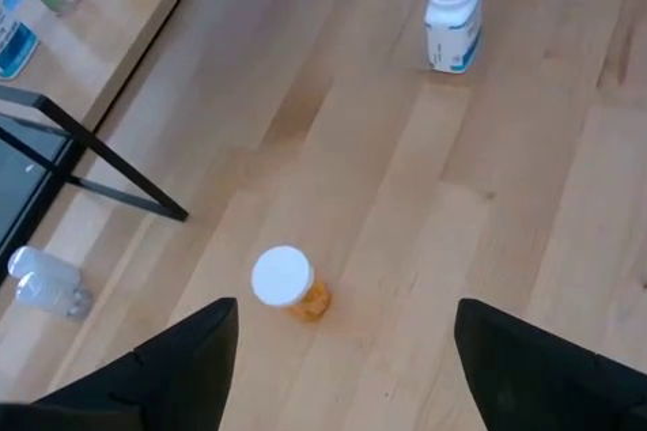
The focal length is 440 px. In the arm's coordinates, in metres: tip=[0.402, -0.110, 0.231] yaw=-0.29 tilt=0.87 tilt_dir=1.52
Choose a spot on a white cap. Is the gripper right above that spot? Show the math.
White cap: pixel (282, 278)
Where the gripper would land: (412, 426)
Gap right in the image ≈ -0.076 m
Gap up in the image ≈ 0.095 m
Image right, in the arm's axes = (cos(yaw), sin(yaw)) = (cos(-0.29), sin(-0.29)) = (0.958, -0.286)
Image up, in the arm's axes = (-sin(yaw), cos(yaw)) = (0.286, 0.958)
Move = gap right * image right + gap up * image up = -0.076 * (0.958, -0.286) + 0.095 * (0.286, 0.958) = (-0.046, 0.113) m
Goal = tip + move = (0.402, -0.110) + (-0.046, 0.113) = (0.356, 0.003) m
Length of the move = sqrt((-0.046)^2 + 0.113^2) = 0.122 m
Lined up (within 0.02 m)? 0.122 >= 0.02, so no
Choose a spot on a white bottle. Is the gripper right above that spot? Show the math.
White bottle: pixel (454, 19)
Where the gripper would land: (412, 426)
Gap right in the image ≈ 0.074 m
Gap up in the image ≈ 0.303 m
Image right, in the arm's axes = (cos(yaw), sin(yaw)) = (cos(-0.29), sin(-0.29)) = (0.958, -0.286)
Image up, in the arm's axes = (-sin(yaw), cos(yaw)) = (0.286, 0.958)
Move = gap right * image right + gap up * image up = 0.074 * (0.958, -0.286) + 0.303 * (0.286, 0.958) = (0.158, 0.269) m
Goal = tip + move = (0.402, -0.110) + (0.158, 0.269) = (0.560, 0.159) m
Length of the move = sqrt(0.158^2 + 0.269^2) = 0.312 m
Lined up (within 0.02 m)? 0.312 >= 0.02, so no
